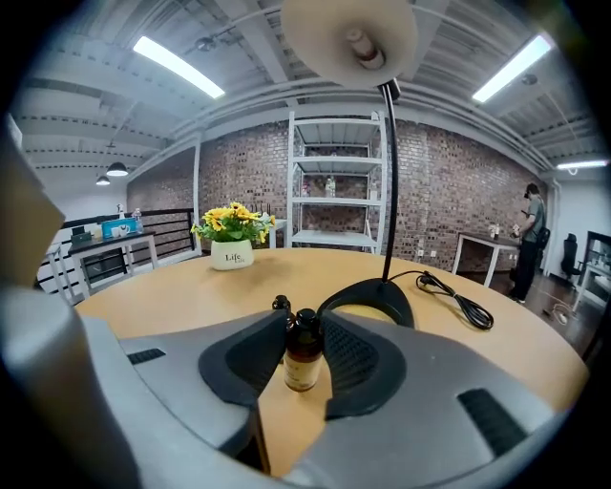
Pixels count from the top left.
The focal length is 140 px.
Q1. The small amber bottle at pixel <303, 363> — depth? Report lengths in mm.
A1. 99

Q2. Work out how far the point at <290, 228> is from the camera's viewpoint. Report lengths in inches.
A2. 60.9

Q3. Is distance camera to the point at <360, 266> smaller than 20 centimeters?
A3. nope

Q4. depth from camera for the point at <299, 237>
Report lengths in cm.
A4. 161.1

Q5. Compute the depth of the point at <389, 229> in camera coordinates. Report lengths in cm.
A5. 24.9

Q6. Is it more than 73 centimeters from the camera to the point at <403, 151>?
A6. yep

